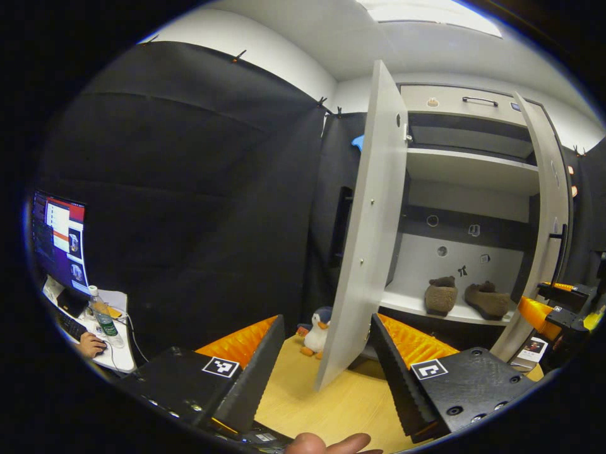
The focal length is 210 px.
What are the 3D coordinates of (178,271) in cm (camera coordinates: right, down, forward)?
(-44.8, 17.1, 60.4)

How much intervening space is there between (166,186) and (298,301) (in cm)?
90.7

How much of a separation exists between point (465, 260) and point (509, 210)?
11.41 inches

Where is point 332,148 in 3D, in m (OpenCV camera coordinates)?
(0.161, -0.524, 1.091)

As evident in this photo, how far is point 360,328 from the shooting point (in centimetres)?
37.4

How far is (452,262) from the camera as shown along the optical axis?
566 mm

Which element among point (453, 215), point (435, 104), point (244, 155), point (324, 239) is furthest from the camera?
point (324, 239)

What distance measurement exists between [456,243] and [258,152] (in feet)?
2.88

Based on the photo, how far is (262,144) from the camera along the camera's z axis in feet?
2.59

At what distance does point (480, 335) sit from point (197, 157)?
1.28 m

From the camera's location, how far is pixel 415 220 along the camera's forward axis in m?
0.66

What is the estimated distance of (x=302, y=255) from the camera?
3.425ft

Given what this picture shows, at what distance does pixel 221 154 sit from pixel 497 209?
1058 mm

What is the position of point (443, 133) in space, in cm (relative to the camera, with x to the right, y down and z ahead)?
(44.3, -36.1, 47.6)

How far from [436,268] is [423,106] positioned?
0.62m

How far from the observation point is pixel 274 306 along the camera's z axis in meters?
0.92

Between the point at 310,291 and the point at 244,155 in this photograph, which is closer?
the point at 244,155

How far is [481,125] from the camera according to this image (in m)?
0.33

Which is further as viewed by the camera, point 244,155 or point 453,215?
point 244,155

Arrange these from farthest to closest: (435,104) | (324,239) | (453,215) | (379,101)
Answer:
(324,239)
(453,215)
(435,104)
(379,101)

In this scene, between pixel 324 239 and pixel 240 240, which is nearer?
pixel 240 240

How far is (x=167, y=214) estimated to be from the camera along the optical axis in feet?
1.86

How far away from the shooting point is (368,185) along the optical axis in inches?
10.01
